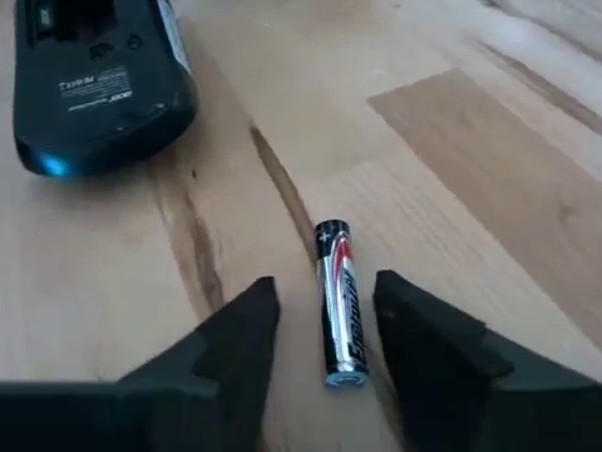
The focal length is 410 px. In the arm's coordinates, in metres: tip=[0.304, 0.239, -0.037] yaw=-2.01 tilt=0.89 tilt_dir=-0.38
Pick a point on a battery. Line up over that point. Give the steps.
Battery: at (341, 303)
Spot straight below the gripper: (334, 297)
Offset right in the picture ~ 0.002 m
Offset up in the picture ~ -0.006 m
Picture right, in the arm's axes = (cos(yaw), sin(yaw)) = (cos(-2.01), sin(-2.01)) = (-0.425, -0.905)
Picture up, in the arm's axes = (-sin(yaw), cos(yaw)) = (0.905, -0.425)
Move = offset right * picture right + offset up * picture up = 0.002 * (-0.425, -0.905) + (-0.006) * (0.905, -0.425) = (-0.006, 0.001) m
Target = tip + move = (0.304, 0.239) + (-0.006, 0.001) = (0.298, 0.240) m
Distance to move = sqrt((-0.006)**2 + 0.001**2) = 0.006 m
Lined up before moving (within 0.02 m)? 0.006 < 0.02, so yes
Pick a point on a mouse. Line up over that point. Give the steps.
Mouse: at (94, 75)
Spot straight below the gripper: (334, 297)
Offset right in the picture ~ -0.076 m
Offset up in the picture ~ 0.070 m
Picture right, in the arm's axes = (cos(yaw), sin(yaw)) = (cos(-2.01), sin(-2.01)) = (-0.425, -0.905)
Picture up, in the arm's axes = (-sin(yaw), cos(yaw)) = (0.905, -0.425)
Move = offset right * picture right + offset up * picture up = -0.076 * (-0.425, -0.905) + 0.070 * (0.905, -0.425) = (0.096, 0.039) m
Target = tip + move = (0.304, 0.239) + (0.096, 0.039) = (0.400, 0.278) m
Distance to move = sqrt(0.096**2 + 0.039**2) = 0.104 m
Lined up before moving (within 0.02 m)? 0.104 >= 0.02, so no
